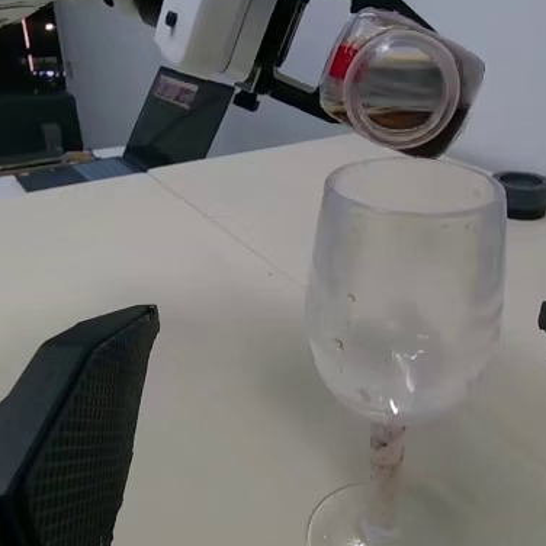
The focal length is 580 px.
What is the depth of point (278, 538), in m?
0.272
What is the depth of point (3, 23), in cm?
26.9
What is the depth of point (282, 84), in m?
0.256
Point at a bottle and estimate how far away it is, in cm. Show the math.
Location: (398, 83)
Endpoints: (333, 51), (467, 118)
Size in the image = √((467 − 333)² + (118 − 51)²) = 150 px
Physical size ≈ 5.5 cm
Depth = focal length × physical size / size in the image = 580 × 5.5 / 150 = 21.3 cm
